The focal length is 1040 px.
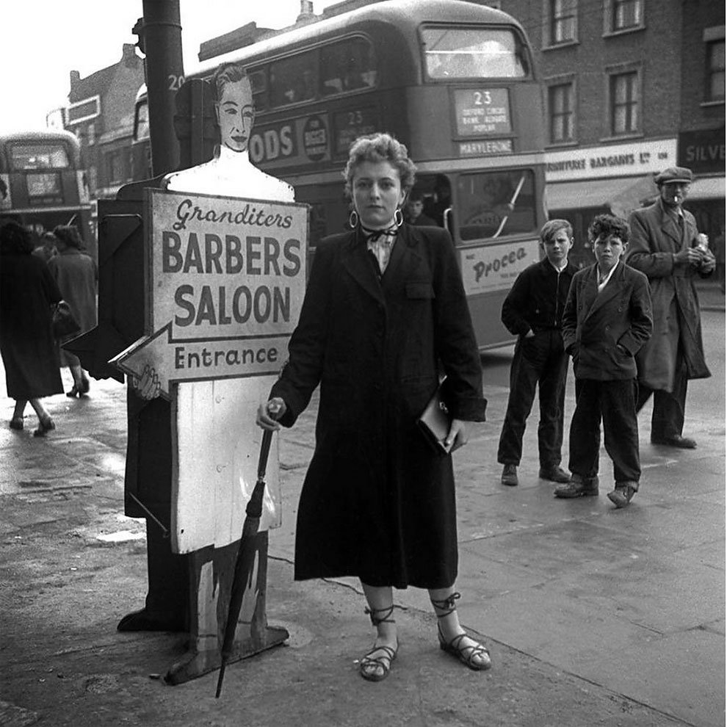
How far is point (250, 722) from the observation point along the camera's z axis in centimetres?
323

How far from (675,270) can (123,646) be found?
17.1ft

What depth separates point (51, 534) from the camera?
5707 millimetres

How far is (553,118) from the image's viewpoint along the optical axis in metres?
31.9

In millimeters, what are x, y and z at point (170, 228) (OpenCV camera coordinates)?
(-629, -440, 3408)

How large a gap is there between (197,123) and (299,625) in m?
1.96

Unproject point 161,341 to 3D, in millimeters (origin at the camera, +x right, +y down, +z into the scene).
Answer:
(-663, -71, 3432)

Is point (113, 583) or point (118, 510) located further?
point (118, 510)

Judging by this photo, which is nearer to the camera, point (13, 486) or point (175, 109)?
point (175, 109)

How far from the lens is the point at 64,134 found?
2503 centimetres

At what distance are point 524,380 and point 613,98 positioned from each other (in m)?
25.2

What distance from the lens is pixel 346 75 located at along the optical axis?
13.0m

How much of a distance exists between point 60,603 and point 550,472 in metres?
3.44

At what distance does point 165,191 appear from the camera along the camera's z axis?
11.1ft

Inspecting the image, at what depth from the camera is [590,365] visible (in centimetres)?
617

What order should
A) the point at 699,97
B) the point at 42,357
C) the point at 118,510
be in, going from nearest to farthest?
the point at 118,510, the point at 42,357, the point at 699,97

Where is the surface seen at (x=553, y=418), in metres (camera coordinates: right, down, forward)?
(1.24, 0.36, 6.80)

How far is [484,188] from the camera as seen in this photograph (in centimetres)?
1310

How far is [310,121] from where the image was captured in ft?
44.7

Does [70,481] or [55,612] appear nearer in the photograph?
[55,612]

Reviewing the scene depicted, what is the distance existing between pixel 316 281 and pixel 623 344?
293cm

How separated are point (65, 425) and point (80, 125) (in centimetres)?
3889

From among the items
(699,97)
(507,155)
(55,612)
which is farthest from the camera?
(699,97)
